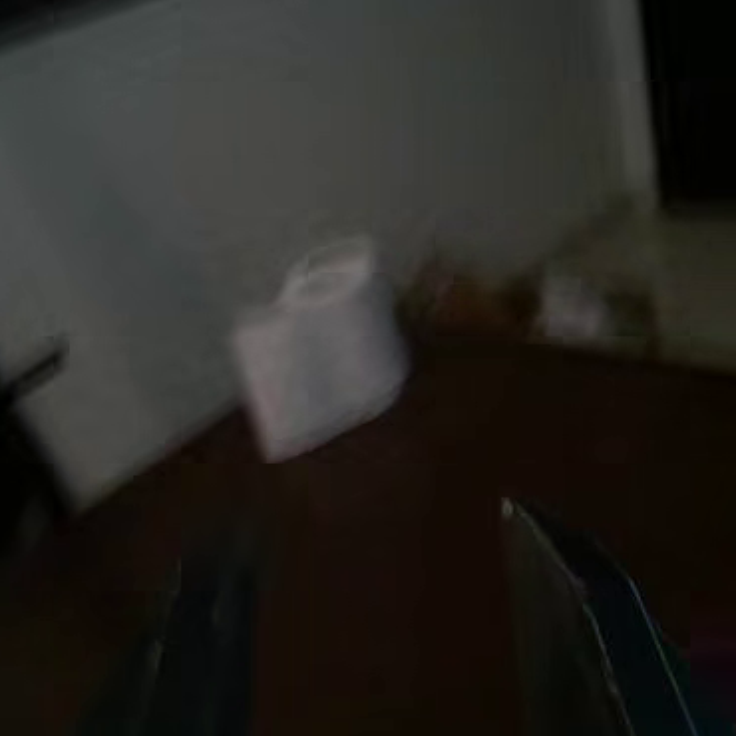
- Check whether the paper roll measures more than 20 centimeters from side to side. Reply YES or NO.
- NO
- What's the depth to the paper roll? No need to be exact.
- The distance from the camera to the paper roll comes out to 54 centimeters.
